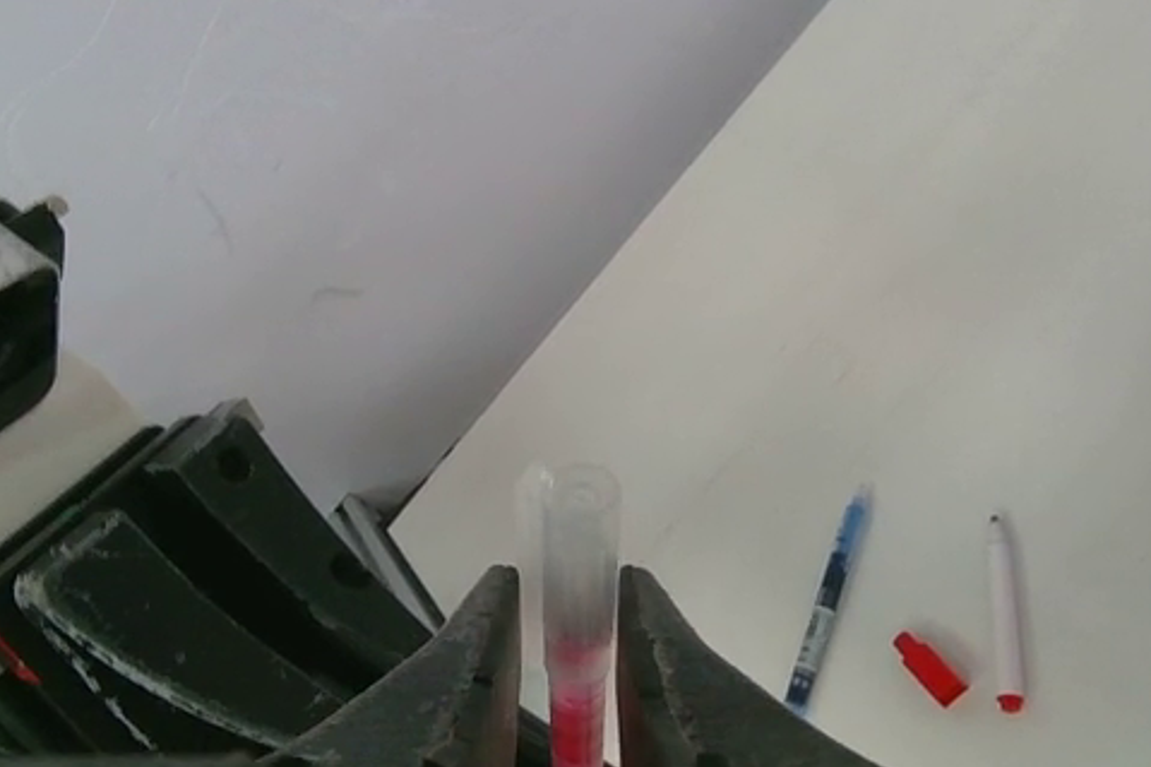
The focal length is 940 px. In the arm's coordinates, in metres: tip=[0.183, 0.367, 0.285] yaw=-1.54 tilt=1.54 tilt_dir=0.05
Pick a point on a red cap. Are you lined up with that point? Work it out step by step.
Red cap: pixel (943, 684)
Spot straight below the gripper: (567, 579)
Offset right in the picture ~ -0.018 m (measured parallel to the ground, though from here the point appears right of the landing spot)
Offset up in the picture ~ 0.082 m (measured parallel to the ground, though from here the point appears below the landing spot)
Picture right, in the arm's axes = (cos(yaw), sin(yaw)) = (cos(-1.54), sin(-1.54)) = (0.031, -1.000)
Picture up, in the arm's axes = (-sin(yaw), cos(yaw)) = (1.000, 0.031)
Move = offset right * picture right + offset up * picture up = -0.018 * (0.031, -1.000) + 0.082 * (1.000, 0.031) = (0.081, 0.021) m
Target = tip + move = (0.183, 0.367) + (0.081, 0.021) = (0.264, 0.388) m
Distance to move = sqrt(0.081**2 + 0.021**2) = 0.084 m
Lined up (within 0.02 m)? 0.084 >= 0.02, so no
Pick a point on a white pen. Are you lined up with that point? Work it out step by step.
White pen: pixel (1000, 559)
Spot straight below the gripper: (567, 579)
Offset right in the picture ~ 0.016 m
Offset up in the picture ~ 0.130 m
Picture right, in the arm's axes = (cos(yaw), sin(yaw)) = (cos(-1.54), sin(-1.54)) = (0.031, -1.000)
Picture up, in the arm's axes = (-sin(yaw), cos(yaw)) = (1.000, 0.031)
Move = offset right * picture right + offset up * picture up = 0.016 * (0.031, -1.000) + 0.130 * (1.000, 0.031) = (0.130, -0.012) m
Target = tip + move = (0.183, 0.367) + (0.130, -0.012) = (0.313, 0.355) m
Distance to move = sqrt(0.130**2 + (-0.012)**2) = 0.131 m
Lined up (within 0.02 m)? 0.131 >= 0.02, so no
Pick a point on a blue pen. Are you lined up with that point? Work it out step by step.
Blue pen: pixel (815, 643)
Spot straight below the gripper: (567, 579)
Offset right in the picture ~ -0.070 m (measured parallel to the ground, though from here the point appears right of the landing spot)
Offset up in the picture ~ 0.117 m (measured parallel to the ground, though from here the point appears below the landing spot)
Picture right, in the arm's axes = (cos(yaw), sin(yaw)) = (cos(-1.54), sin(-1.54)) = (0.031, -1.000)
Picture up, in the arm's axes = (-sin(yaw), cos(yaw)) = (1.000, 0.031)
Move = offset right * picture right + offset up * picture up = -0.070 * (0.031, -1.000) + 0.117 * (1.000, 0.031) = (0.115, 0.074) m
Target = tip + move = (0.183, 0.367) + (0.115, 0.074) = (0.298, 0.441) m
Distance to move = sqrt(0.115**2 + 0.074**2) = 0.137 m
Lined up (within 0.02 m)? 0.137 >= 0.02, so no
